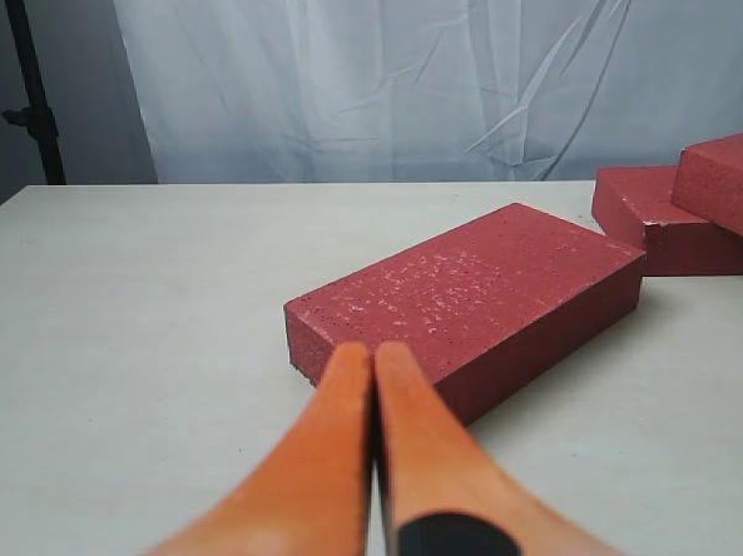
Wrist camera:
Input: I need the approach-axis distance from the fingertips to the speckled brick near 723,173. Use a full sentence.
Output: The along-axis distance from the fingertips to the speckled brick near 723,173 works out to 13.9 inches.
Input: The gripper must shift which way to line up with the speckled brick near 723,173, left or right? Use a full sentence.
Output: To line up with the speckled brick near 723,173, the gripper must shift right.
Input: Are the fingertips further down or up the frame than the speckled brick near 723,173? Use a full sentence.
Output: The fingertips are further down in the frame.
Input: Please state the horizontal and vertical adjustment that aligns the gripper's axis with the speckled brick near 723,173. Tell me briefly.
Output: You'd move 10.5 inches to the right and 2.1 inches down.
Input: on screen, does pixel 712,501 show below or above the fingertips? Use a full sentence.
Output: Pixel 712,501 appears below the fingertips in the image.
